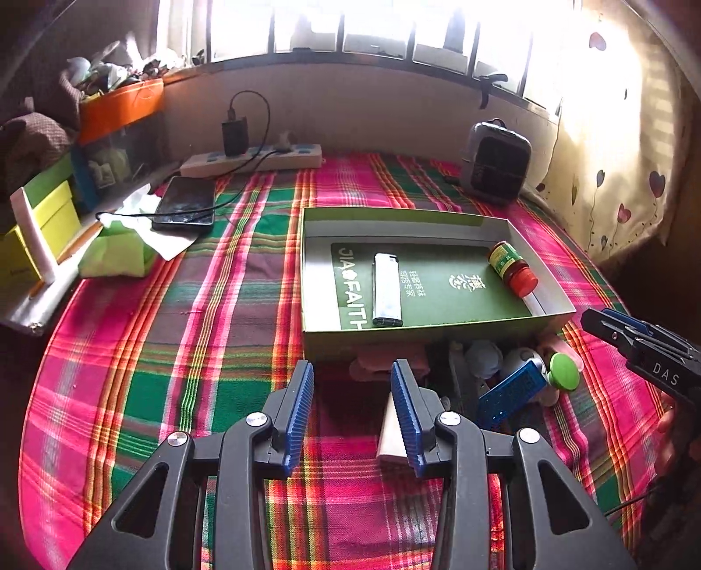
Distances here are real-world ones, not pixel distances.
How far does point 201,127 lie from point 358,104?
34.1 cm

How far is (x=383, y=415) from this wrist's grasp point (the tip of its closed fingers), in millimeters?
50

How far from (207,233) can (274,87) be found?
1.230ft

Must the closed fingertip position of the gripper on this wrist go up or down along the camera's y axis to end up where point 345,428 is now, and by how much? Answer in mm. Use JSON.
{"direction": "down", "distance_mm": 43}

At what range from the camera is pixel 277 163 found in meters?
0.40

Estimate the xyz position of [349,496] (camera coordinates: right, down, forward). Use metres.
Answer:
(0.000, 0.109, 0.120)

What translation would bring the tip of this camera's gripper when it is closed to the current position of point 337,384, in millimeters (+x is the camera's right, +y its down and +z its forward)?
(-8, 21, 37)

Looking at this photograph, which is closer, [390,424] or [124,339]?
[390,424]

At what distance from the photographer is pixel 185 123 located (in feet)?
1.38

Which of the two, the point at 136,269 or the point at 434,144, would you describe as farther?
the point at 434,144

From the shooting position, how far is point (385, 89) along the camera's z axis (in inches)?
16.63

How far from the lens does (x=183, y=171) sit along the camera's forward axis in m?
0.37

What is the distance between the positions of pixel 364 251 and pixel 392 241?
0.04m

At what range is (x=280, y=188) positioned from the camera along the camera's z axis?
35.2 cm

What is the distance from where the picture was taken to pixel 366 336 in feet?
0.51

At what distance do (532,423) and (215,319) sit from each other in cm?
25.5

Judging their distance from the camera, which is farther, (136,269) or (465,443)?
(136,269)

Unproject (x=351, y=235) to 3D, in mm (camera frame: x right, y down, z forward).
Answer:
(1, -64, 274)

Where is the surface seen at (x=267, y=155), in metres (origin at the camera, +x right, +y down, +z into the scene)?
(-0.135, -0.235, 0.386)

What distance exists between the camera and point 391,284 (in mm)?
219

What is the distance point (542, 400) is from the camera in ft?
0.53

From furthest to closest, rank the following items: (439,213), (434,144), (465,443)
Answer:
(434,144) → (439,213) → (465,443)

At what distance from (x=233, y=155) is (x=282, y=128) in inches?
5.57

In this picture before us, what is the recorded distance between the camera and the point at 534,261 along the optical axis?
0.792 ft

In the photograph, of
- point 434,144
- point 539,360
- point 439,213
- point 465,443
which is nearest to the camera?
point 465,443

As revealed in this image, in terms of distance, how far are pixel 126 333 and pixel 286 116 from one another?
494mm

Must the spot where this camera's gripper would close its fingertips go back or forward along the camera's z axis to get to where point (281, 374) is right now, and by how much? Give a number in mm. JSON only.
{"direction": "forward", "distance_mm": 38}
